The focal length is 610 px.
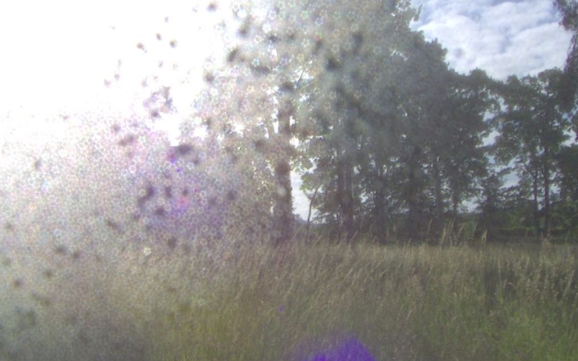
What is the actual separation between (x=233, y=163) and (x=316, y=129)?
3.09 meters

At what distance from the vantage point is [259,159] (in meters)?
20.1

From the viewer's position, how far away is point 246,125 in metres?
23.7

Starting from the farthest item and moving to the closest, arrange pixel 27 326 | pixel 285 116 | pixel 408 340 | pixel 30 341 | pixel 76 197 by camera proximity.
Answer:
pixel 76 197 → pixel 285 116 → pixel 27 326 → pixel 30 341 → pixel 408 340

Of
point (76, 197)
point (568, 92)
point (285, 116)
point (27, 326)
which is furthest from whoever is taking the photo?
point (76, 197)

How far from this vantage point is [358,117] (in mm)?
18946

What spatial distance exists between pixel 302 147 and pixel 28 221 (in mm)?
9783

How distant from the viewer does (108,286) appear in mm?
5635

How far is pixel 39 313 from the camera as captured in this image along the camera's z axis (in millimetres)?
5718

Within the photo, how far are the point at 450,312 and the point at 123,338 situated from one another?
2.39 m

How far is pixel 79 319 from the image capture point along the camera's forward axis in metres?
5.32

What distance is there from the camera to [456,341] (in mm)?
4272

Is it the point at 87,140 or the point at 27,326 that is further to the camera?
the point at 87,140

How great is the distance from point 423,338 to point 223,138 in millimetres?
19482

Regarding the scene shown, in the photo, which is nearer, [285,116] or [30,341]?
[30,341]

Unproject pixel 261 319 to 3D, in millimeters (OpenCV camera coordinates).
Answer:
(-232, 1097, 4951)

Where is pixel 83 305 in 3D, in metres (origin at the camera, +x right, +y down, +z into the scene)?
(-1.85, 1.07, 5.26)

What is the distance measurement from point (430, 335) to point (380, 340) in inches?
13.3

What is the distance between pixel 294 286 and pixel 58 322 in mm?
2646

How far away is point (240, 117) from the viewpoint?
19554mm

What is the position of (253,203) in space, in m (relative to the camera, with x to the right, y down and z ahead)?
(-1.37, 0.82, 22.94)

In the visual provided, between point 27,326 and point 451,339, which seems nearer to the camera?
point 451,339

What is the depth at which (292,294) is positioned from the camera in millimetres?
4950
